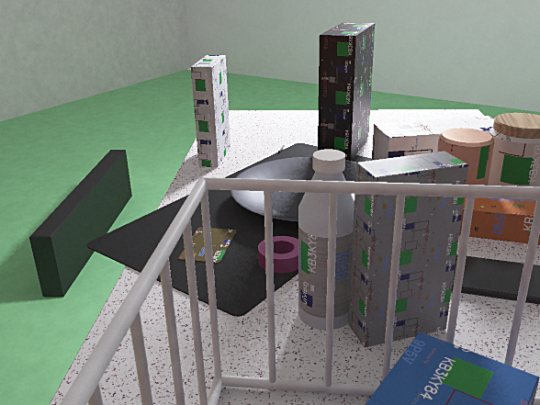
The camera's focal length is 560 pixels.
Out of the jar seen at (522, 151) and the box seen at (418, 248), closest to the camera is the box.
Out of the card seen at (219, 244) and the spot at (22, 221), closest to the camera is the card seen at (219, 244).
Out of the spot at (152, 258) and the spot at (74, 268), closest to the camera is the spot at (152, 258).
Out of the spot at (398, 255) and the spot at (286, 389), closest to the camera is the spot at (398, 255).
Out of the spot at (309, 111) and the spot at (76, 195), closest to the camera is the spot at (309, 111).
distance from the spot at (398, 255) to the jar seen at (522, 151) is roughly 17.7 inches
